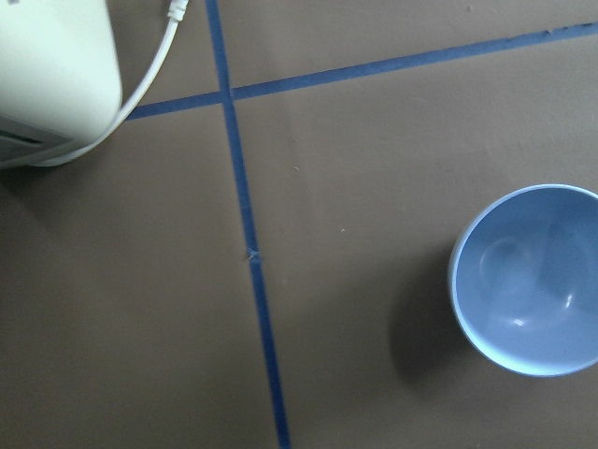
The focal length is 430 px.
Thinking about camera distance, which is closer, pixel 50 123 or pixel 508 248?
pixel 50 123

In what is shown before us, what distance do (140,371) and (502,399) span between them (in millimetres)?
304

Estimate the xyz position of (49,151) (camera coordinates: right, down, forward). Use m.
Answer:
(-0.181, -0.055, 0.313)

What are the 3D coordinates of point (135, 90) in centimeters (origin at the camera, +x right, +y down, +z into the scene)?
(-13.5, -11.3, 35.8)

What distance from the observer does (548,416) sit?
359 mm

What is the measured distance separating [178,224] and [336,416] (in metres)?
0.208

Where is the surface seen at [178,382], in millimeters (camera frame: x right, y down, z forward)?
(-102, 131, 368)

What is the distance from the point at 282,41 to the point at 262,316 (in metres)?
0.226

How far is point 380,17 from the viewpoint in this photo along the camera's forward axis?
34.9 centimetres

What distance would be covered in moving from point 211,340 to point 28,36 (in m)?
0.249

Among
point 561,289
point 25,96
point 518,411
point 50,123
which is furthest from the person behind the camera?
point 518,411

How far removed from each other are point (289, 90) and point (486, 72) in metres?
0.159

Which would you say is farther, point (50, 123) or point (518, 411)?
point (518, 411)

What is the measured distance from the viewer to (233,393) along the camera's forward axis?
367 mm

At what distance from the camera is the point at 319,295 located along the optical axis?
36.1cm

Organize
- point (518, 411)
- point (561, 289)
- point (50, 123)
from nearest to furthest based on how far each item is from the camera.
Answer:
point (50, 123) → point (561, 289) → point (518, 411)

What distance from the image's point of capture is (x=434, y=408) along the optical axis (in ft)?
1.187

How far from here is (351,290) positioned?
14.19 inches

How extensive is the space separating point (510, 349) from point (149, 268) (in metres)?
0.294

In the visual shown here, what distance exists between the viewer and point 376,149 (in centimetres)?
35.4

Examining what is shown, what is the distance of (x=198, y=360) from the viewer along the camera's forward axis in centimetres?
36.7

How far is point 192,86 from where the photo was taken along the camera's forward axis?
1.171ft

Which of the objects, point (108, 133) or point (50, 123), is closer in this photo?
point (50, 123)
